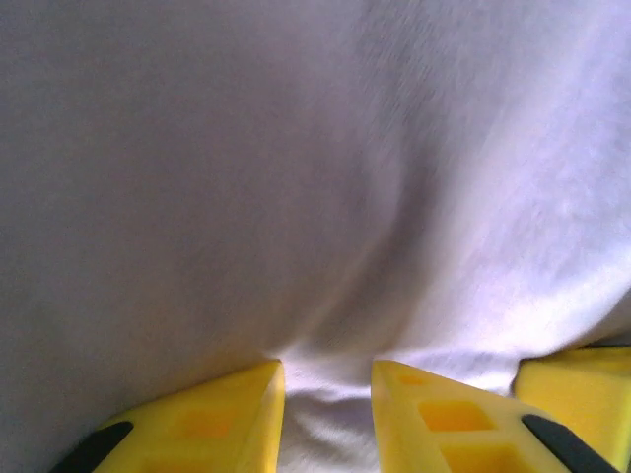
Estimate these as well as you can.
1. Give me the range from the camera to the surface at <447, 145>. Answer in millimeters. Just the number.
93
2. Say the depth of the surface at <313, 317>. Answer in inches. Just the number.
3.5
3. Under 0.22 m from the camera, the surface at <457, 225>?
yes
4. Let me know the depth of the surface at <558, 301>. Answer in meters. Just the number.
0.131
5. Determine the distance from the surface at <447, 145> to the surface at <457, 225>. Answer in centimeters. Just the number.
2.1
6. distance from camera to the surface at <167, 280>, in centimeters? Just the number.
7.7
